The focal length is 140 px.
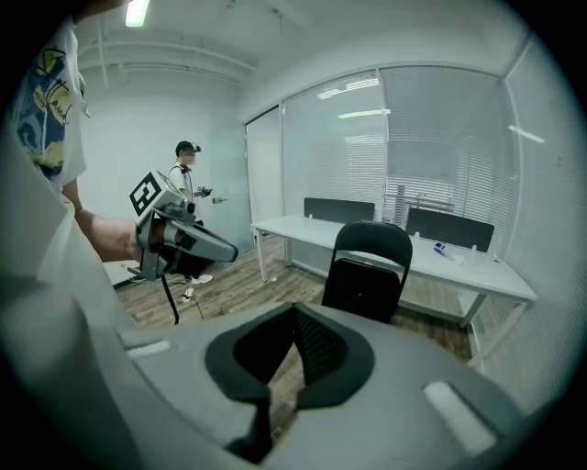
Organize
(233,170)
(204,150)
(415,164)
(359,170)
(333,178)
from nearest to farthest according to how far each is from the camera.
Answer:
(415,164)
(359,170)
(333,178)
(204,150)
(233,170)

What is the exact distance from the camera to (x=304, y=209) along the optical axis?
64.45 inches

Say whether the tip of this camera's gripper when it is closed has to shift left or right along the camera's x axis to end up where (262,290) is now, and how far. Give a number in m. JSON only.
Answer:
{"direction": "left", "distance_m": 0.385}

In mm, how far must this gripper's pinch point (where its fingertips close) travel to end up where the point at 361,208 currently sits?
1295

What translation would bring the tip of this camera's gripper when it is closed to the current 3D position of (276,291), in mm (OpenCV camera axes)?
(-219, 589, 1428)

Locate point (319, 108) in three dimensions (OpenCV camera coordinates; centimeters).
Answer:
(25.8, -139.3, 118.5)

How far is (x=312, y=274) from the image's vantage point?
71.99 inches

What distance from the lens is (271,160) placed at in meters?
1.855

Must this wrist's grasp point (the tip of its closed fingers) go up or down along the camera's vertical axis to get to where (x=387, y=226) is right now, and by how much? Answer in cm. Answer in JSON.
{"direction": "up", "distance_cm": 10.5}

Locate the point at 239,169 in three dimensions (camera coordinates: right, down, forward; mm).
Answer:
(-1048, -1246, 2332)

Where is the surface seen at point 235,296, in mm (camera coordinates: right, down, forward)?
(-692, 693, 1430)

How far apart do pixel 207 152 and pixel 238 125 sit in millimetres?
835

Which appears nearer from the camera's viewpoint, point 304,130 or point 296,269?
point 304,130

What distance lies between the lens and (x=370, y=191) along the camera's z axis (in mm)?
1143

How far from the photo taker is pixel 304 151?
146.3 cm

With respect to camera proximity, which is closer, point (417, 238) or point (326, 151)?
point (417, 238)

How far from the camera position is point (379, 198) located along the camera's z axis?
3.628 feet

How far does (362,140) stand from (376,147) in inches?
5.68

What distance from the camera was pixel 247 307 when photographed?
1.301 m

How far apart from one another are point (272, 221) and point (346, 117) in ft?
4.396

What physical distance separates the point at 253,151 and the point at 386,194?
83.45 inches

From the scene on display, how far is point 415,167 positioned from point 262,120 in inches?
84.84

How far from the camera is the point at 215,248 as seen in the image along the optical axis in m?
0.154

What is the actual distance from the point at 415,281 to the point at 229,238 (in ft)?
9.344

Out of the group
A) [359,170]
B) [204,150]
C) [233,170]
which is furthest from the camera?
[233,170]

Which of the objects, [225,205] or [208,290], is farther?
[225,205]

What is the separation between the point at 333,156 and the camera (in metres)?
1.273
